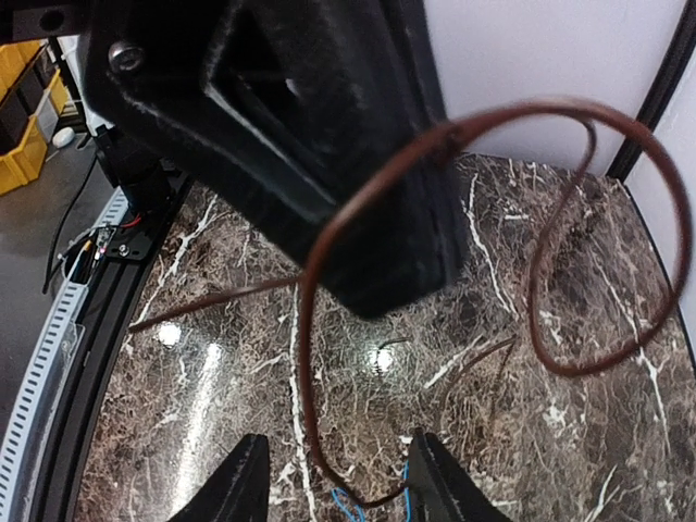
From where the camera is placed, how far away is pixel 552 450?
287mm

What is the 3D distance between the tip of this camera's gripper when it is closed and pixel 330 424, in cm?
23.9

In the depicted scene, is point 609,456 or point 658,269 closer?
point 609,456

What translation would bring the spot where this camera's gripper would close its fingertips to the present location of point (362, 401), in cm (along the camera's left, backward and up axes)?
(-2.2, -23.2, -7.6)

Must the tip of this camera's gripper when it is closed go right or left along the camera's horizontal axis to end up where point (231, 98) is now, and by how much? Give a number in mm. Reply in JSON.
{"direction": "left", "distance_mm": 20}

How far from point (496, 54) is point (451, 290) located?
0.352 meters

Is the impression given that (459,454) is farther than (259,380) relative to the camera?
No

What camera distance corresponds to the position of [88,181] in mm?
512

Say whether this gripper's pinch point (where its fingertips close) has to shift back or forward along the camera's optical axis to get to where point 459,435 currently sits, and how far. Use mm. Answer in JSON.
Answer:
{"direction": "forward", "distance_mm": 210}

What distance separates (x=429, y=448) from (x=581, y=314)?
1.296 feet

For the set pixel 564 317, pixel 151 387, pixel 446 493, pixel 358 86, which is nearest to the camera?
pixel 358 86

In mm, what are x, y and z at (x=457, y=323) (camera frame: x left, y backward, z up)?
(-124, -372, -64)

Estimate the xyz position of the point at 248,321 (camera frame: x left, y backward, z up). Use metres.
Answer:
(0.092, -0.374, -0.061)

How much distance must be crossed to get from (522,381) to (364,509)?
0.333 metres

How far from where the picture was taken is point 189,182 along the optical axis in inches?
19.57

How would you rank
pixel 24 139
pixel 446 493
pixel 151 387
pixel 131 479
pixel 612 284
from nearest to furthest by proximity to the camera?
pixel 446 493, pixel 131 479, pixel 151 387, pixel 612 284, pixel 24 139

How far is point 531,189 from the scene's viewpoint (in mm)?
495

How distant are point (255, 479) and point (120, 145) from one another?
0.396 m

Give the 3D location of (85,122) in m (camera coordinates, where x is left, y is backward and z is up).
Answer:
(0.496, -0.582, 0.274)

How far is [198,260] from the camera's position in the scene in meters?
0.418

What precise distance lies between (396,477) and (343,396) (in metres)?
0.090

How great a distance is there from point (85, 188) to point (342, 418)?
52.0 cm

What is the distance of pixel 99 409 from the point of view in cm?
30.8

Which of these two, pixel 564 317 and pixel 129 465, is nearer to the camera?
pixel 129 465

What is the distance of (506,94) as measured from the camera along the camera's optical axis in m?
0.498

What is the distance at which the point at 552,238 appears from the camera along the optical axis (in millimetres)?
440

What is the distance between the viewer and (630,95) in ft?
1.452
